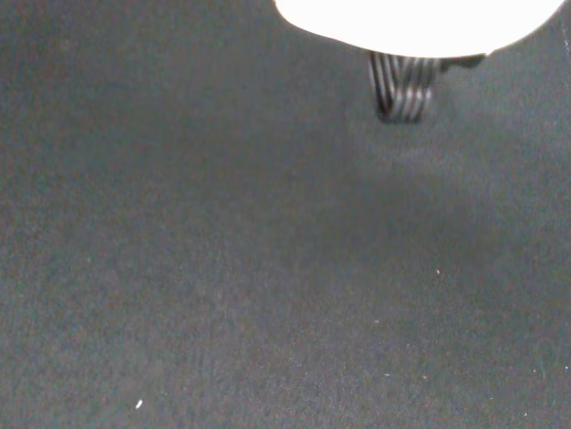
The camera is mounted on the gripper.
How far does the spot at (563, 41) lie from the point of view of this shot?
21.5 cm
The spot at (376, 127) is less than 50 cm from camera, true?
yes
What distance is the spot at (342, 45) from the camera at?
21.1 cm
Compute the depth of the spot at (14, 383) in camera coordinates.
20.6 cm
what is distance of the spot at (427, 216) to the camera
21.3 cm
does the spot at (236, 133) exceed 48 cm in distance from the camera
no
